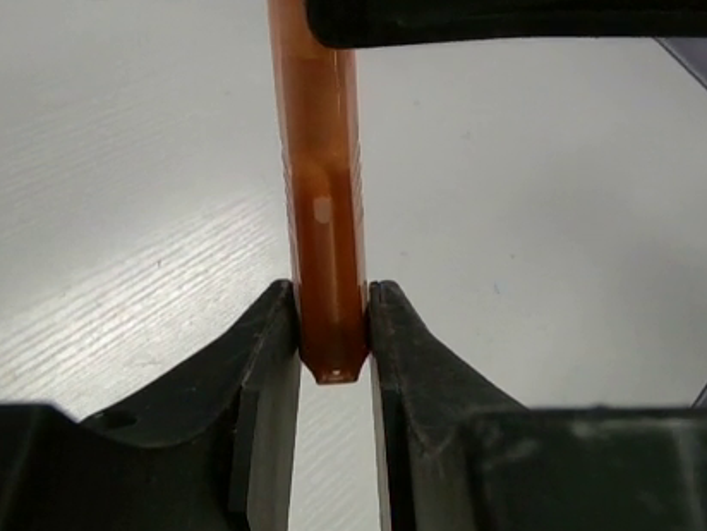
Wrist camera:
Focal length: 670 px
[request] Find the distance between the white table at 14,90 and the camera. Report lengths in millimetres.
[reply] It's about 378 millimetres away.
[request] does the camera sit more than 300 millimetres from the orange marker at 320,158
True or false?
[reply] false
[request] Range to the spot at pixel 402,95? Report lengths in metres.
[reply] The depth is 0.482 metres.
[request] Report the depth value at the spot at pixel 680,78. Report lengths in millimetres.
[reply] Somewhere near 623 millimetres.
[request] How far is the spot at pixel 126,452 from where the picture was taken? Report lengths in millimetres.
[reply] About 39 millimetres.
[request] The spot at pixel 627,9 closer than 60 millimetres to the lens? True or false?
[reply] false
